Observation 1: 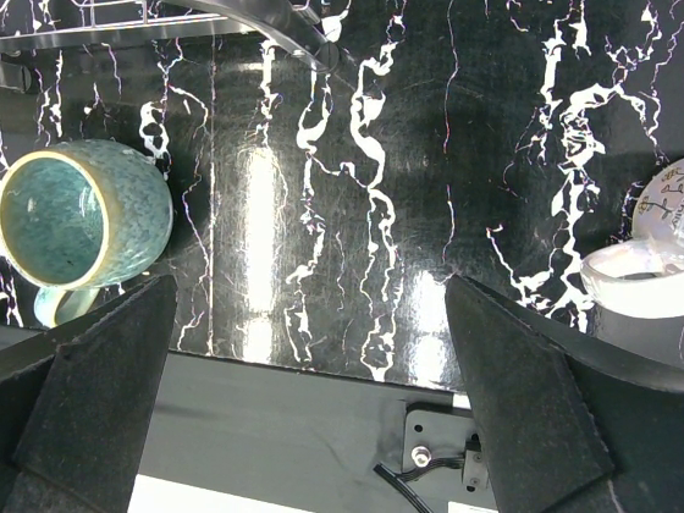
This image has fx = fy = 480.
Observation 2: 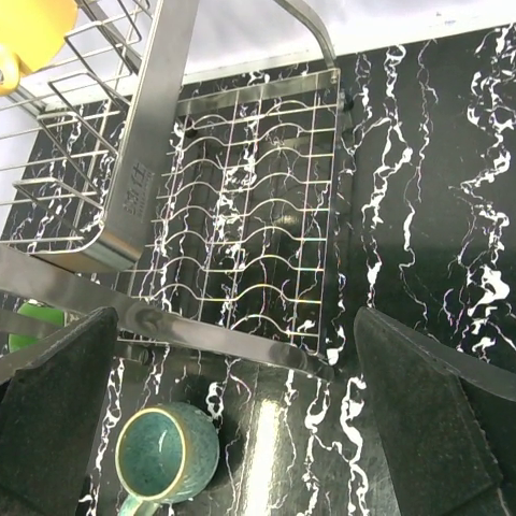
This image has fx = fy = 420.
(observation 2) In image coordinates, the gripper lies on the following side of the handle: right.
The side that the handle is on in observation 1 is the left.
